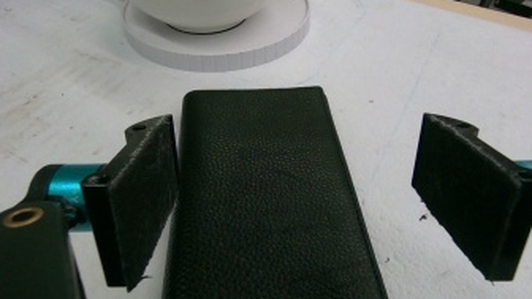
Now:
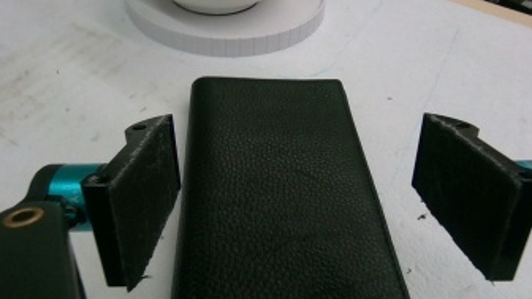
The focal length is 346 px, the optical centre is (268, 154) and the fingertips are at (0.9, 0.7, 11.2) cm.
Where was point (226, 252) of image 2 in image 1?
[212, 246]
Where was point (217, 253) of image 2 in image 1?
[204, 248]
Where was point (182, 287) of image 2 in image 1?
[172, 278]
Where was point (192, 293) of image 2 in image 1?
[180, 283]
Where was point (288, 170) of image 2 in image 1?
[271, 170]
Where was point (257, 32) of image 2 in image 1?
[244, 47]
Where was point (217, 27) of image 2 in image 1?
[208, 45]
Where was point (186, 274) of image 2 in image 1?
[175, 267]
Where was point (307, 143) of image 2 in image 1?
[289, 145]
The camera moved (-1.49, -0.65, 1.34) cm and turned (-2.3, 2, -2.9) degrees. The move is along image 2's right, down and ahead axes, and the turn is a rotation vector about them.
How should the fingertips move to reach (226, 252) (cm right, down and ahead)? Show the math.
Same point in image 1: (212, 246)
Lens distortion: small
Without the rotation = (212, 246) rotated by (2.3, -2, 2.9) degrees = (196, 229)
Parallax in x = 196 - 226 = -30 px
Pixels from centre = 196 - 268 = -72 px
Depth = (focal length * move right - pixels from centre * move ahead) / parallax = (346 * (-1.49) - (-72) * 1.34) / (-30) = (-515.54 - (-96.48)) / (-30) = -419.06 / (-30) = 14.0 cm
Right of the camera = (x - centre x) * depth / focal length = (226 - 268) * 14.0 / 346 = -1.7 cm
Down from the camera = (y - centre y) * depth / focal length = (252 - 154) * 14.0 / 346 = 4.0 cm
Offset = (right, down, depth) - fingertips = (-1.7, 4.0, 14.0) - (0.9, 0.7, 11.2) = (-2.6, 3.3, 2.8) cm
Would the fingertips close on that exact spot? no
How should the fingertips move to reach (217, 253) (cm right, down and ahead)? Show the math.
Same point in image 1: (204, 248)
Lens distortion: small
Without the rotation = (204, 248) rotated by (2.3, -2, 2.9) degrees = (188, 230)
Parallax in x = 188 - 217 = -29 px
Pixels from centre = 188 - 268 = -80 px
Depth = (focal length * move right - pixels from centre * move ahead) / parallax = (346 * (-1.49) - (-80) * 1.34) / (-29) = (-515.54 - (-107.2)) / (-29) = -408.34 / (-29) = 14.1 cm
Right of the camera = (x - centre x) * depth / focal length = (217 - 268) * 14.1 / 346 = -2.1 cm
Down from the camera = (y - centre y) * depth / focal length = (253 - 154) * 14.1 / 346 = 4.0 cm
Offset = (right, down, depth) - fingertips = (-2.1, 4.0, 14.1) - (0.9, 0.7, 11.2) = (-3.0, 3.3, 2.9) cm
Would the fingertips close on that exact spot? no
